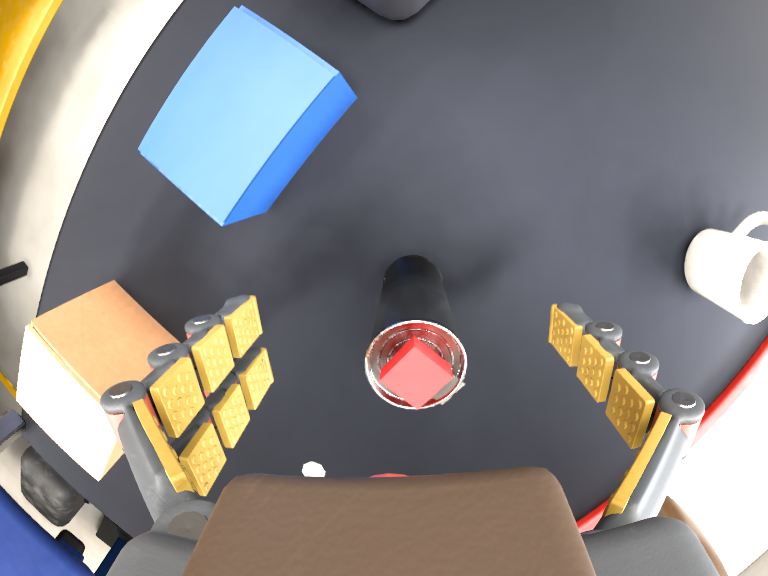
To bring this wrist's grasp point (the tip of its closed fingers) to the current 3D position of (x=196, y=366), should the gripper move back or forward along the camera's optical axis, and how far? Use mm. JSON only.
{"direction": "back", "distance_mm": 46}

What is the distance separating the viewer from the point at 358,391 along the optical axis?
0.296m

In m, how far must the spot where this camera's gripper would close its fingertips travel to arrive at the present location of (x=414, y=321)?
0.021

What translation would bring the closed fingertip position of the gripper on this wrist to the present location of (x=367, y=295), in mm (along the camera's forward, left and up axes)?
(105, 21, 15)

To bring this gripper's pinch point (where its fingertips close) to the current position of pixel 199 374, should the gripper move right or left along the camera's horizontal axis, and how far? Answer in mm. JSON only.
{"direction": "left", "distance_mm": 73}

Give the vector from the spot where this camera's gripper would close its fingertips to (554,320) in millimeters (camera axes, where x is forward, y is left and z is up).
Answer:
(-11, -65, 6)

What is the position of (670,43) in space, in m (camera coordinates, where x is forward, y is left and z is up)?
(0.198, -0.222, 0.190)

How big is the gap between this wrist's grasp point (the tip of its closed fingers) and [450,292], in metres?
0.108

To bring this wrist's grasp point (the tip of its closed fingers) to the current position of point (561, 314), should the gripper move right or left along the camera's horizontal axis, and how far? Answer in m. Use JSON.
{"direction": "right", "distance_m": 0.064}

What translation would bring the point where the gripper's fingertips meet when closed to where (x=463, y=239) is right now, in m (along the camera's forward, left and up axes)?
(0.089, -0.044, 0.053)

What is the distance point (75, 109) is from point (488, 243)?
1.721 m

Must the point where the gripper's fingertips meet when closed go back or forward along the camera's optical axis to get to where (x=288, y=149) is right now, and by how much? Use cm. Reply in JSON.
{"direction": "forward", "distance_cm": 2.9}

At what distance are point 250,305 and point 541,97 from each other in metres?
0.222

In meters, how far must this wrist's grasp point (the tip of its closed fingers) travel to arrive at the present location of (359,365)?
0.131

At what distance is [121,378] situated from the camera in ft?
0.728

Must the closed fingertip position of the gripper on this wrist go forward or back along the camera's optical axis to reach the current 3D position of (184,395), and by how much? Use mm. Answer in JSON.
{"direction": "back", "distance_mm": 63}

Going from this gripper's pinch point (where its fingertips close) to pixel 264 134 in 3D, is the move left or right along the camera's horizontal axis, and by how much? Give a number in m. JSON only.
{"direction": "left", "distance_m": 0.069}

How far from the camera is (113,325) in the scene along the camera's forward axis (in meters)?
0.249

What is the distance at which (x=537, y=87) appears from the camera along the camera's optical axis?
0.222 metres

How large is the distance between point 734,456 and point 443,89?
2568 mm
